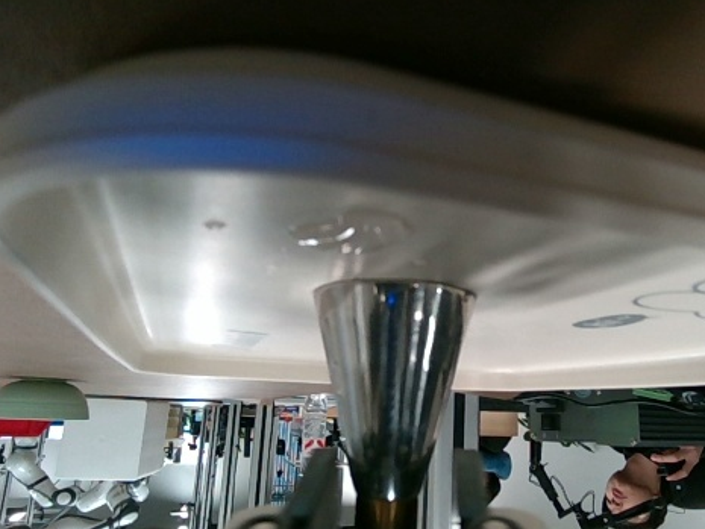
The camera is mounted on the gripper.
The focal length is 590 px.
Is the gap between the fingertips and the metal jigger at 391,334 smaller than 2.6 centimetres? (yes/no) No.
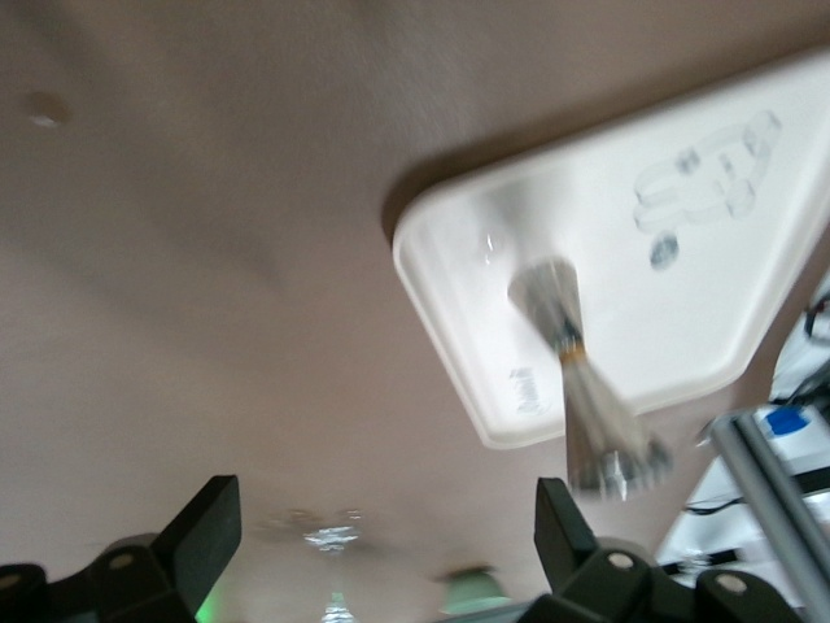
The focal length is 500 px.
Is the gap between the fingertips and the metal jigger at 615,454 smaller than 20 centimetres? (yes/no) Yes.
